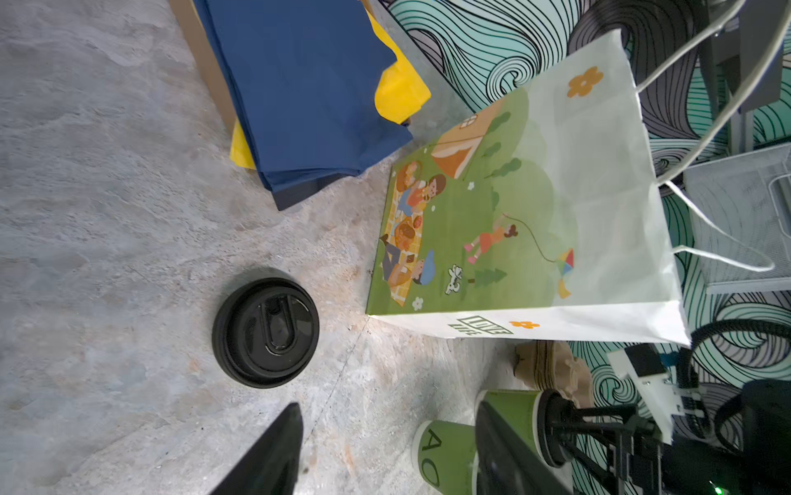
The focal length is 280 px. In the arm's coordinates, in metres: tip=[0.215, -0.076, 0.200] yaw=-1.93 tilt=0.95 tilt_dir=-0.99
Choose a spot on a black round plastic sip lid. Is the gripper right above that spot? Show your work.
Black round plastic sip lid: at (265, 335)
Where the gripper would land: (250, 369)
Gap right in the picture ≈ 0.009 m
Gap up in the picture ≈ 0.024 m
Picture right, in the arm's axes = (cos(yaw), sin(yaw)) = (cos(-1.93), sin(-1.93)) = (-0.352, -0.936)
Picture up, in the arm's axes = (-sin(yaw), cos(yaw)) = (0.936, -0.352)
Move = gap right × picture right + gap up × picture up = 0.009 × (-0.352, -0.936) + 0.024 × (0.936, -0.352) = (0.019, -0.017) m
Target = tip + move = (0.215, -0.076) + (0.019, -0.017) = (0.234, -0.093) m
Length of the move = √(0.019² + (-0.017)²) = 0.025 m
Lined up (within 0.02 m)? 0.025 ≥ 0.02, so no
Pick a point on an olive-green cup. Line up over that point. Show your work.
Olive-green cup: at (443, 444)
Where the gripper would land: (250, 369)
Gap right in the picture ≈ 0.211 m
Gap up in the picture ≈ -0.090 m
Picture right, in the arm's axes = (cos(yaw), sin(yaw)) = (cos(-1.93), sin(-1.93)) = (-0.352, -0.936)
Picture up, in the arm's axes = (-sin(yaw), cos(yaw)) = (0.936, -0.352)
Move = gap right × picture right + gap up × picture up = 0.211 × (-0.352, -0.936) + (-0.090) × (0.936, -0.352) = (-0.159, -0.166) m
Target = tip + move = (0.215, -0.076) + (-0.159, -0.166) = (0.056, -0.242) m
Length of the move = √((-0.159)² + (-0.166)²) = 0.230 m
Already lined up (within 0.02 m)? 0.230 ≥ 0.02, so no
